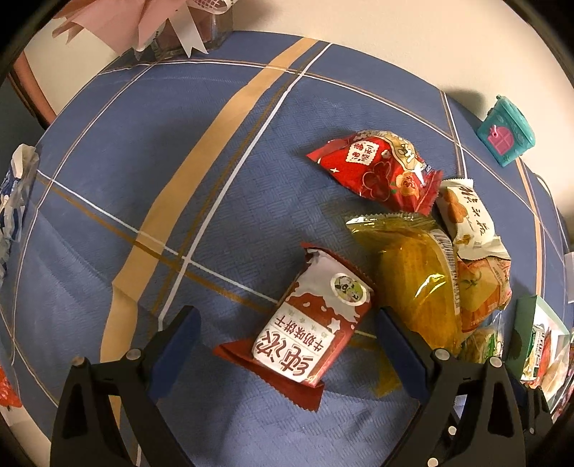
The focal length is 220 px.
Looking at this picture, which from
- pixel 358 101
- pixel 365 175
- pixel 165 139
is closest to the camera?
pixel 365 175

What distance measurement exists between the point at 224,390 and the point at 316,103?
239 mm

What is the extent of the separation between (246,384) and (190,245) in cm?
9.2

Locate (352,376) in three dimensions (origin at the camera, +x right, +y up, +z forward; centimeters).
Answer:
(4.1, -8.0, 11.5)

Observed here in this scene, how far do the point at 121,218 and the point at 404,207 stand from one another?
195mm

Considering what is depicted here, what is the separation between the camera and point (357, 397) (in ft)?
0.366

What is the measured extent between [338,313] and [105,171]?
0.729ft

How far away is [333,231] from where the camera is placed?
0.140 m

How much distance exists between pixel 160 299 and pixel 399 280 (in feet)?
0.456

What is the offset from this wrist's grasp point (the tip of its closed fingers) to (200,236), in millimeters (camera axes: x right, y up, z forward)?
(-54, 42, 3)

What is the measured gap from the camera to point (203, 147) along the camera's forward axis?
0.153 meters

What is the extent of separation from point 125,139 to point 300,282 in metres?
0.212

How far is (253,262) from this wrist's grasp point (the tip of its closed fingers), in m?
0.032

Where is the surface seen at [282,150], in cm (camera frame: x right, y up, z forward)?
(-0.2, 7.3, 15.6)

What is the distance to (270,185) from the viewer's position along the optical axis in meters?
0.147

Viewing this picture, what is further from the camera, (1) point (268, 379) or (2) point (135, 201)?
(2) point (135, 201)

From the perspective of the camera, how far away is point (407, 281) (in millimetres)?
98

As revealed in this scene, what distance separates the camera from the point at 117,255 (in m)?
0.125

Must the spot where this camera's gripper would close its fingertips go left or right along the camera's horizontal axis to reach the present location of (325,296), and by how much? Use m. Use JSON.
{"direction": "right", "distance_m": 0.020}

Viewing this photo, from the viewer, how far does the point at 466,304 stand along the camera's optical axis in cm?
9.9

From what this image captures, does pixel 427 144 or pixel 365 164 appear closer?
pixel 365 164

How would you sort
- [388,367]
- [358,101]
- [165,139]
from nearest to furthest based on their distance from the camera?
[388,367] → [165,139] → [358,101]

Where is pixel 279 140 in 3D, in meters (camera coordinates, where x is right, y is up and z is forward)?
(-0.005, 0.083, 0.159)

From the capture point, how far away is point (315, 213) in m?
0.143

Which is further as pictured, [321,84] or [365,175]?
[321,84]

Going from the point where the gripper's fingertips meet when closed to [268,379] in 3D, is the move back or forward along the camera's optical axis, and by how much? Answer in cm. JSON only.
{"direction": "back", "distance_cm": 3.8}

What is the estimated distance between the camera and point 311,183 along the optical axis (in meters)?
0.149
